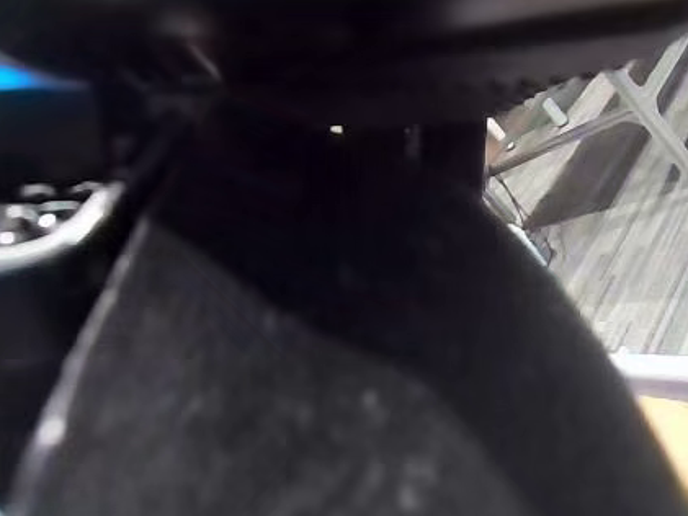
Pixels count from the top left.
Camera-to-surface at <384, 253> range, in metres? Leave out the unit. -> 0.063
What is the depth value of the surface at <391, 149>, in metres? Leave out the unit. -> 0.068
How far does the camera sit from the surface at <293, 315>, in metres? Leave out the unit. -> 0.058
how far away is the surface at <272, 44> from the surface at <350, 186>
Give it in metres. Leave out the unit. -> 0.021
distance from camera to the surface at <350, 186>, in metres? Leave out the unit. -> 0.066
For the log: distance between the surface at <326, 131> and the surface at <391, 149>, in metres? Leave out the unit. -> 0.010
